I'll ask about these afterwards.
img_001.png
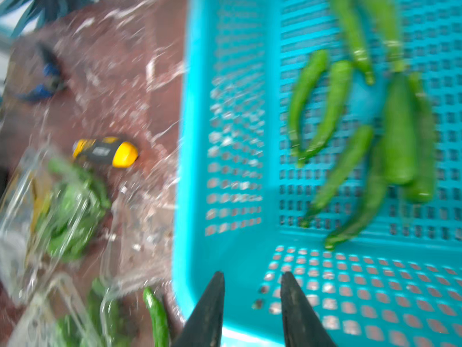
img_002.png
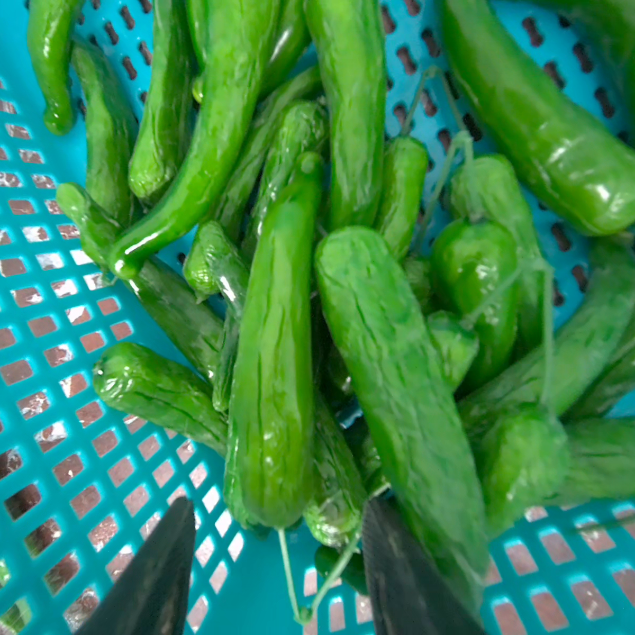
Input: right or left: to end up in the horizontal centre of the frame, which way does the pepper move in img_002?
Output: left
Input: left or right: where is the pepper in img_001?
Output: right
